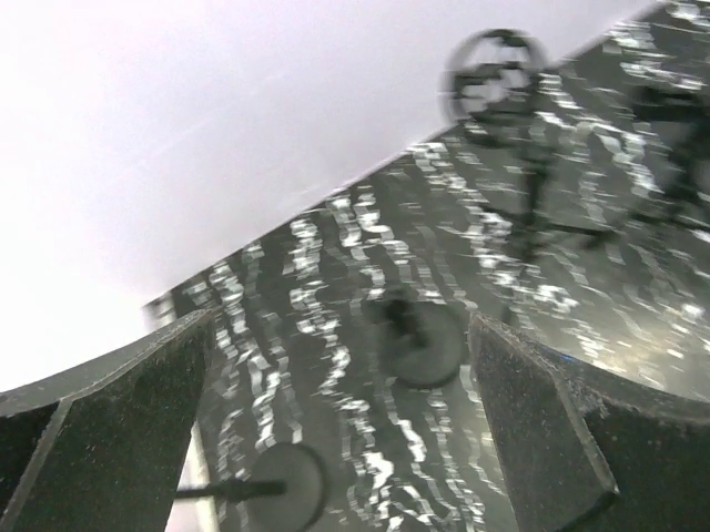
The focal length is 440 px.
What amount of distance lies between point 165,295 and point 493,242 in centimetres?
55.9

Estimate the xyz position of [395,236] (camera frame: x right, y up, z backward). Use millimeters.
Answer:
(74, 50, -661)

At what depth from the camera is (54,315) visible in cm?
58.2

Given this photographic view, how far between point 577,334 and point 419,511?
0.920ft

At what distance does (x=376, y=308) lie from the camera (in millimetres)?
622

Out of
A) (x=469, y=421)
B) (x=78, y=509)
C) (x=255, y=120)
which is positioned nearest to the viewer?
(x=78, y=509)

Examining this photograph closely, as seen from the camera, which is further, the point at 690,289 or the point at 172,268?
the point at 172,268

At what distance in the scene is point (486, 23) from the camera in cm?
59.0

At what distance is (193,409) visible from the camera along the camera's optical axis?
0.13 m

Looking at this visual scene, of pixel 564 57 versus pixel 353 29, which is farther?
pixel 564 57

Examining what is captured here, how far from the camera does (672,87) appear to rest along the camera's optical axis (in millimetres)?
606

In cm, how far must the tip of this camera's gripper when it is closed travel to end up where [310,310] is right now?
51.3

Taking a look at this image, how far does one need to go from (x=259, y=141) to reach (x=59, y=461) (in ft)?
1.90

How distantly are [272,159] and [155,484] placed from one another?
57.7 cm

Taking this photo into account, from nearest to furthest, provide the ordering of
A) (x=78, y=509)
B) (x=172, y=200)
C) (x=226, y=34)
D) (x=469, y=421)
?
(x=78, y=509)
(x=226, y=34)
(x=469, y=421)
(x=172, y=200)

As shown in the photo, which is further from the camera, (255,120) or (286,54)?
(255,120)

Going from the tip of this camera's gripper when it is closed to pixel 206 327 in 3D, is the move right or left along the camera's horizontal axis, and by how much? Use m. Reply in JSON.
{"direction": "left", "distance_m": 0.045}

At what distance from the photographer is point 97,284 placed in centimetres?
69.8

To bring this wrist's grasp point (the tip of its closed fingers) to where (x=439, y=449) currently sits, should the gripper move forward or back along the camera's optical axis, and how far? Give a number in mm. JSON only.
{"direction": "forward", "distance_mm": 370}

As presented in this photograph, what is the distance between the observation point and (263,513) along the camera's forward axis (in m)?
0.55

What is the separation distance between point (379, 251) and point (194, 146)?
298 mm

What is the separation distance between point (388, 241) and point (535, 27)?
1.230ft

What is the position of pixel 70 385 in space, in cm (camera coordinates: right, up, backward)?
(-5.3, -2.2, -8.2)

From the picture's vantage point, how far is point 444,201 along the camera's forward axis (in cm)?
65.6

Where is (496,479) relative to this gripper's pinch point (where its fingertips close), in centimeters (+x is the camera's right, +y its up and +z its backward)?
(17.1, -21.9, -33.7)

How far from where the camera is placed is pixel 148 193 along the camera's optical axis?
0.60 metres

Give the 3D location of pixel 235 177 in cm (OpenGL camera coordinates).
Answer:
(-16.3, 13.5, -63.8)
